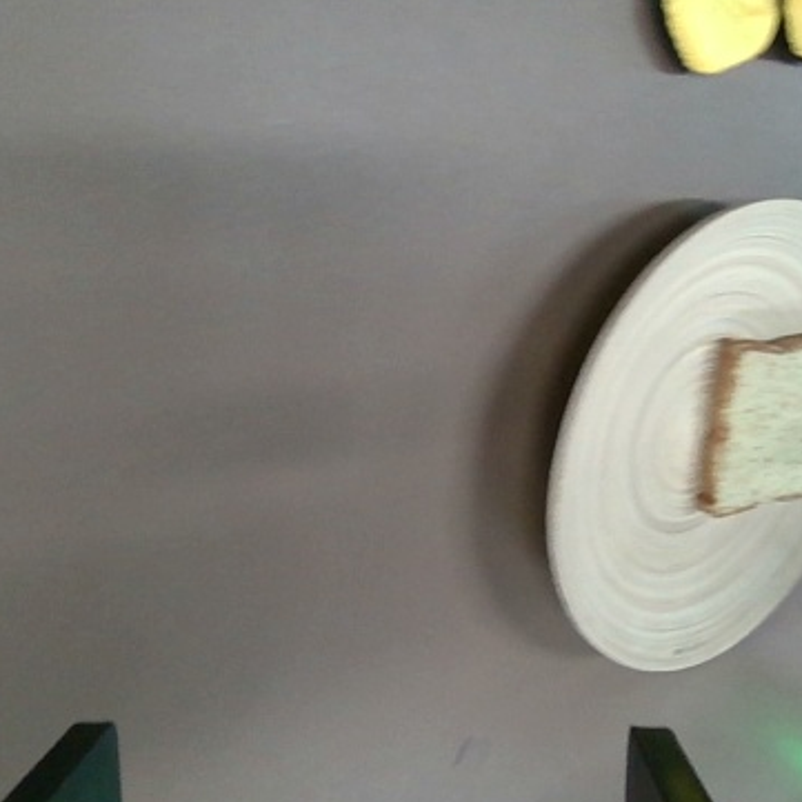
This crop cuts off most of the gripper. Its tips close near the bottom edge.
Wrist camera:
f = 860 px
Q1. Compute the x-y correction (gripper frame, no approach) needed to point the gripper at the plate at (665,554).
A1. right: 164 mm / down: 38 mm

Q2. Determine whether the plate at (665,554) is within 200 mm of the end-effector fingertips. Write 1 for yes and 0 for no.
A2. 0

